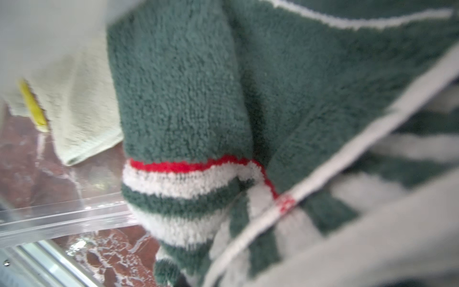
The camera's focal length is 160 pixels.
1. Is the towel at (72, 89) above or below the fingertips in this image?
above
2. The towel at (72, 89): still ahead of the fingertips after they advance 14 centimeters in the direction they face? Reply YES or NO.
NO
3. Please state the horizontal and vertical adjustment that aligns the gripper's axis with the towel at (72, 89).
13.3 centimeters left, 6.6 centimeters up
